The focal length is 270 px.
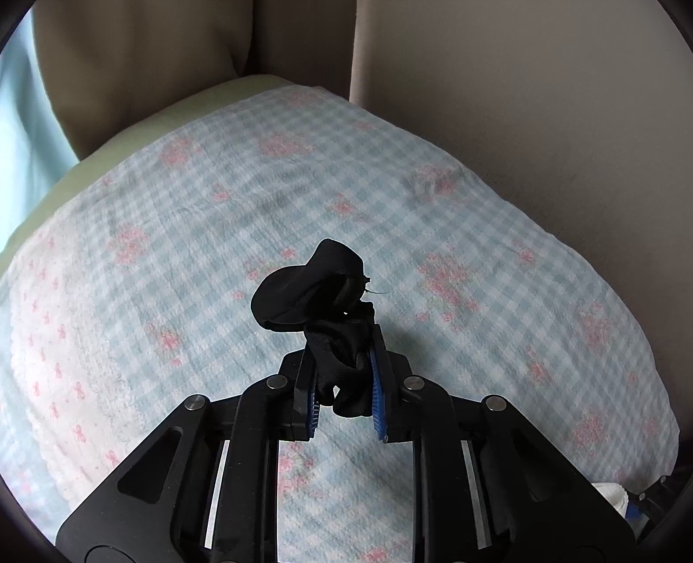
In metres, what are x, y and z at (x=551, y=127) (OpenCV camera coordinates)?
(0.292, -0.211, 0.251)

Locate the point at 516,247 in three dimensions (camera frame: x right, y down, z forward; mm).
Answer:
(151, -27, 204)

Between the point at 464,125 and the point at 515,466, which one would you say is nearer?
the point at 515,466

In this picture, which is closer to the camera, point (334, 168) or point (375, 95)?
point (334, 168)

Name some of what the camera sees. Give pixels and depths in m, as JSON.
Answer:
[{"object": "checked floral blanket", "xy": [302, 205], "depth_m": 0.207}]

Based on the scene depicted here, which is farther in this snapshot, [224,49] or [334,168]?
[224,49]

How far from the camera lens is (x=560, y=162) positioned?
27.4 centimetres

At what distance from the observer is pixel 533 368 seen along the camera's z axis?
0.159m

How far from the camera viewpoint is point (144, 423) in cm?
12.5

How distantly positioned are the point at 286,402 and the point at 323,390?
19 mm

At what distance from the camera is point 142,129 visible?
26.2 centimetres

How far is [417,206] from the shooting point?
0.707ft

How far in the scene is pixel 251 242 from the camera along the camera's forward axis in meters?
0.189

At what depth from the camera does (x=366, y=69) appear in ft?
1.344

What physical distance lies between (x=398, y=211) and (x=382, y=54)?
0.387 meters

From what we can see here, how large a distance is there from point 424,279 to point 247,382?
136 millimetres

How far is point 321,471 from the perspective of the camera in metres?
0.129

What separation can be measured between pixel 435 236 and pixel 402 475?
17.4cm
